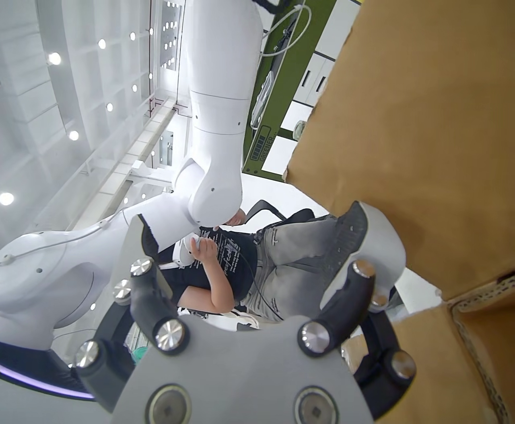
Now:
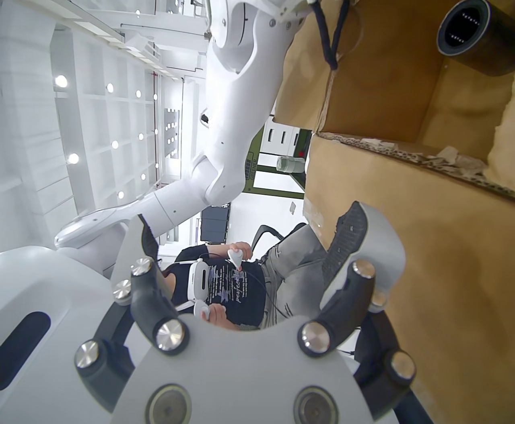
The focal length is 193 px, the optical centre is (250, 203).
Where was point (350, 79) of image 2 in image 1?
out of view
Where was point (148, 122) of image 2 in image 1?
[142, 18]
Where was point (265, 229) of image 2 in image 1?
[264, 206]
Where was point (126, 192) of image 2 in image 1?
[115, 104]
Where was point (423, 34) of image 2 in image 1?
out of view
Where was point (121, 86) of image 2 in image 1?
out of view
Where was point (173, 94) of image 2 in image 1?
out of view
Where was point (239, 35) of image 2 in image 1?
out of view
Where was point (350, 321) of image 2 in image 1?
on the gripper
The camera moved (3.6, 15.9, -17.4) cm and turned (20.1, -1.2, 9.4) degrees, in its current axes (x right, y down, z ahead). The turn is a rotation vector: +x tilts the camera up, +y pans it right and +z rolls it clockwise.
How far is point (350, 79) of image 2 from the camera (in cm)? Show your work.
Match in image 1: out of view, so can't triangulate
Depth by eye: about 21.7 cm
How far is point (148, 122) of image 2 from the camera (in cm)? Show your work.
Match in image 1: (142, 18)
Lens distortion: too large to triangulate
Depth by eye: about 640.0 cm
